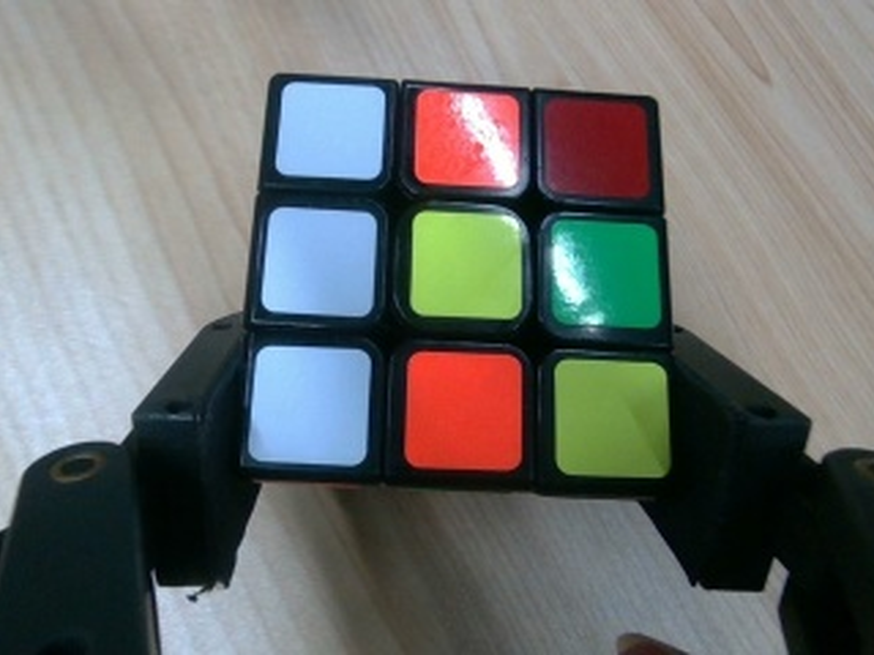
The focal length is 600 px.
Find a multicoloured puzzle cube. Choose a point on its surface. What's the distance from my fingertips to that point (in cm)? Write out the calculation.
Where the fingertips would meet: at (425, 361), depth: about 11.2 cm
Multicoloured puzzle cube: at (457, 307), depth: about 7.0 cm
Forward = object depth - fingertip depth = 7.0 - 11.2 = -4.2 cm
Right of the fingertips: about 0.0 cm
Down from the fingertips: about -0.9 cm
Straight-line distance = sqrt(forward^2 + right^2 + down^2) = sqrt((-4.2)^2 + 0.0^2 + (-0.9)^2) = 4.3 cm
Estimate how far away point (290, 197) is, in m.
0.072
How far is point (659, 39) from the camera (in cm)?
17.2
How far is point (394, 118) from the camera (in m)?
0.073
